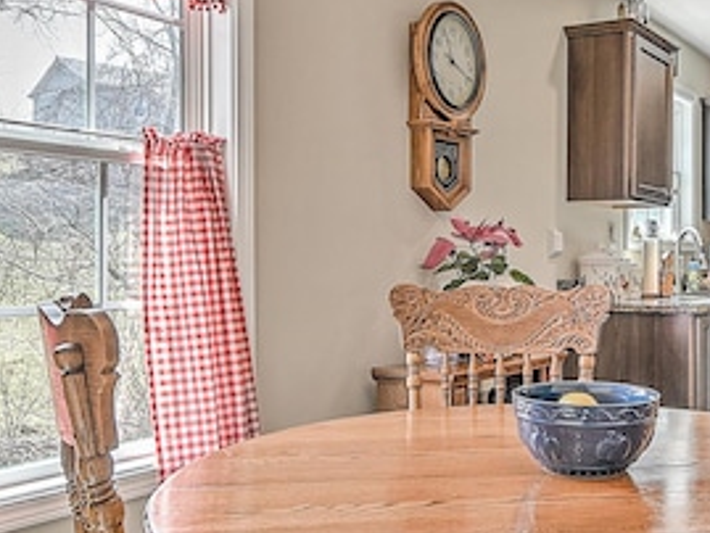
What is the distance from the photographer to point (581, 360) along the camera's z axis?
7.10 feet

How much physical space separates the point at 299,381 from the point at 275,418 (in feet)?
0.45

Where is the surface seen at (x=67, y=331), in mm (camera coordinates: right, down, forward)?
(-267, 62, 953)

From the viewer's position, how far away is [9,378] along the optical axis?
7.33 ft

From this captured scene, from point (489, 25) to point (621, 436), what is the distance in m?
2.70

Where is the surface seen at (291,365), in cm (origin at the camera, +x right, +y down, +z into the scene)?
(-17, 29, 278)

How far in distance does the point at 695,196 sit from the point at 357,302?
3489 mm

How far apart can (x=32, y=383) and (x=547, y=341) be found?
1187mm

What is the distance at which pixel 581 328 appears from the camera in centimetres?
215

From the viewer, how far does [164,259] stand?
7.92 feet

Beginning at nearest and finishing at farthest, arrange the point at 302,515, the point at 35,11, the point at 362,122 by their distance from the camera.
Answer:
1. the point at 302,515
2. the point at 35,11
3. the point at 362,122

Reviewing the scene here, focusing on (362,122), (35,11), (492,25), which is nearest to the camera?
(35,11)

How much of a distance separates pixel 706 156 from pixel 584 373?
4.11 m

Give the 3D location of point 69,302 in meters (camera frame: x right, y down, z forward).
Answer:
(-0.35, 0.05, 1.28)

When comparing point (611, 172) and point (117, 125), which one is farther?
point (611, 172)

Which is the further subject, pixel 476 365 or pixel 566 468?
pixel 476 365

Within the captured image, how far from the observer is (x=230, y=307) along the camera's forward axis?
2474 millimetres

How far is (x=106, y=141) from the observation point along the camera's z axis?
7.89 ft

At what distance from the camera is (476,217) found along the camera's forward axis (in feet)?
11.8

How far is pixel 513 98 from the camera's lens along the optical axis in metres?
3.83

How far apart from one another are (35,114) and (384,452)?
1236 mm

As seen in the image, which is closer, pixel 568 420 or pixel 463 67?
pixel 568 420

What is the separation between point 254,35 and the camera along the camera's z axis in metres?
2.66
